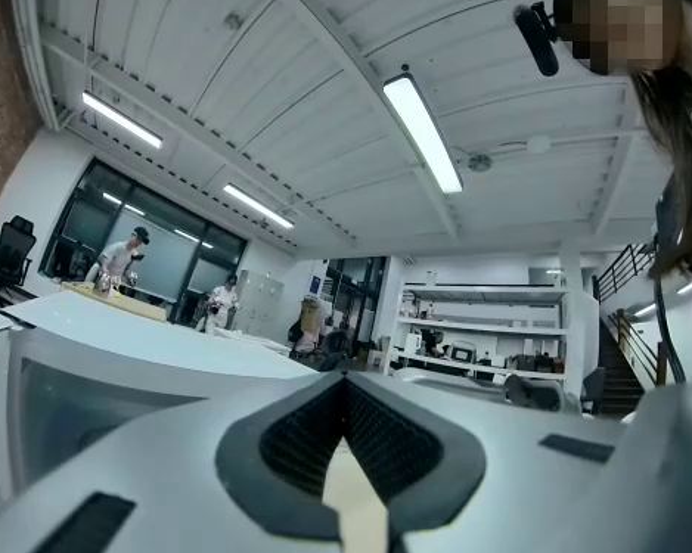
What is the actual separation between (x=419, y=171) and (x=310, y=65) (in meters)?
1.387

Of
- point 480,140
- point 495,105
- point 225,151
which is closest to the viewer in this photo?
point 495,105

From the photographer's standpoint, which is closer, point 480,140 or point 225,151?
point 480,140

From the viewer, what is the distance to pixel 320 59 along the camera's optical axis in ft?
4.282

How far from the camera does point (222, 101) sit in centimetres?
175.6

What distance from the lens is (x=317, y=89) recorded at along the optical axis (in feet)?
5.188

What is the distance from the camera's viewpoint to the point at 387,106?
4.745ft

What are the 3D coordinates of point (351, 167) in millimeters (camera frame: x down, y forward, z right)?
(-1317, 2514, 72)

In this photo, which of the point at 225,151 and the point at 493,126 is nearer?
the point at 493,126

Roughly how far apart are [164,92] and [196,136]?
65.1 centimetres

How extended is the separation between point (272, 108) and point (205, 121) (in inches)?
37.52

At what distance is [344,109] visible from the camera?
1756mm

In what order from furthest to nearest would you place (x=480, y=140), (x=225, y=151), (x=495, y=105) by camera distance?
(x=225, y=151) → (x=480, y=140) → (x=495, y=105)

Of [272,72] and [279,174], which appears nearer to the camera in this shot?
[272,72]

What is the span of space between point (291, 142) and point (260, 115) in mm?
458

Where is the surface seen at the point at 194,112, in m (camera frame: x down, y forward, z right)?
(-1.871, 1.899, -1.752)

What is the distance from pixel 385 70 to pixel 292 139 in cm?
127.7

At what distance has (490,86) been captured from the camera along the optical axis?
120.7 cm

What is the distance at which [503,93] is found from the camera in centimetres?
121.9

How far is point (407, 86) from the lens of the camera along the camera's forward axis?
1134 millimetres

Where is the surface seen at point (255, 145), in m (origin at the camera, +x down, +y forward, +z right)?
(-1.613, 2.384, -1.110)

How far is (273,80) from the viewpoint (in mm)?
1518

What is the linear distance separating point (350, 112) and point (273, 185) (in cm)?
167.5
